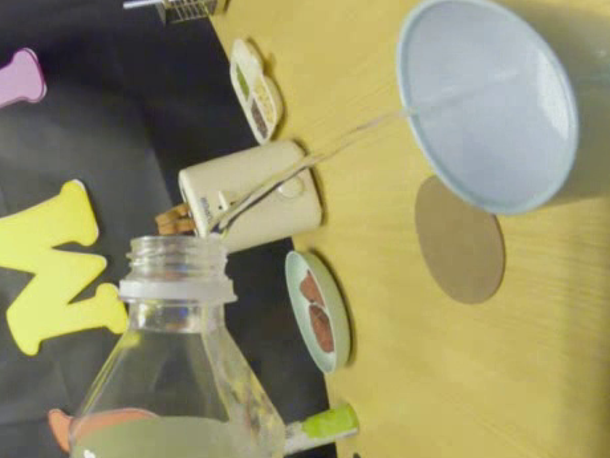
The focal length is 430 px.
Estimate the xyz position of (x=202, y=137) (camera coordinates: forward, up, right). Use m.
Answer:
(0.835, 0.217, -0.197)

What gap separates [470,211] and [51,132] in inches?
32.53

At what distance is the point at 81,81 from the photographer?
30.72 inches

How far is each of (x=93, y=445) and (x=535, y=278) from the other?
10.03 inches

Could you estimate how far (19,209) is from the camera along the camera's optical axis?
29.93 inches

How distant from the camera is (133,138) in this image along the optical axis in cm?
80.8

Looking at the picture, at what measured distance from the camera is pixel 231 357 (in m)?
0.107

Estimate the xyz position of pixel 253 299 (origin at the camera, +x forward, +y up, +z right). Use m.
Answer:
(0.844, -0.161, -0.101)

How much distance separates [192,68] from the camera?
0.829 meters

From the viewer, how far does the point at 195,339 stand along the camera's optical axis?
0.337 ft

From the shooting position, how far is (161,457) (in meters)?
0.081

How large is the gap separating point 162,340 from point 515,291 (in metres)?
0.243

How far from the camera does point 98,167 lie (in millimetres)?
796

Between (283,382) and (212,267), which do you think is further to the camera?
(283,382)

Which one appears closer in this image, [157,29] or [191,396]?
[191,396]

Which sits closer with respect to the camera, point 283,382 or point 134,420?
point 134,420

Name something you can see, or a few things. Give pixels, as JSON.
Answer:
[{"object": "wooden table", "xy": [590, 393]}, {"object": "round brown coaster", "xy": [459, 240]}, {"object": "cream toaster", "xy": [252, 194]}, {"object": "green pen-like stick", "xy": [321, 428]}, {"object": "clear plastic bottle", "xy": [177, 433]}, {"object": "pale blue cup", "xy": [491, 122]}]

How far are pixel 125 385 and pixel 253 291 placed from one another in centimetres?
75.9
